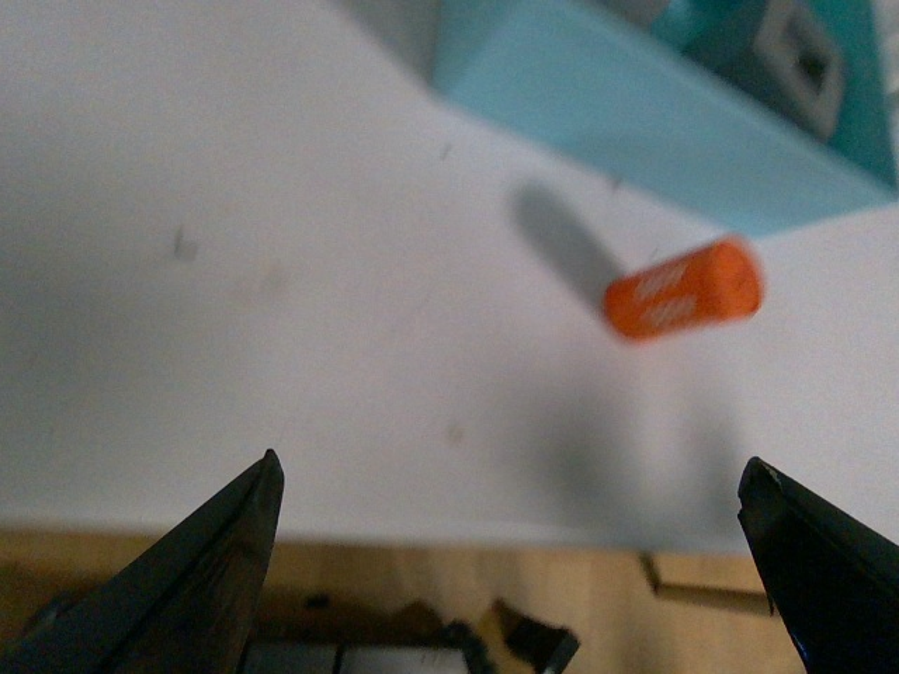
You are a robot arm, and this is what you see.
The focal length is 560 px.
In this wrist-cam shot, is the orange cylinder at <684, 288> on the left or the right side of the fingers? right
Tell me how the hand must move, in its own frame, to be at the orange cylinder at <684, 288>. 12.0 cm to the right, 5.6 cm down, 20.2 cm forward
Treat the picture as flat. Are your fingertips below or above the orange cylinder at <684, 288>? below
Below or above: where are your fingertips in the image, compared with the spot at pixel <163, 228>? below
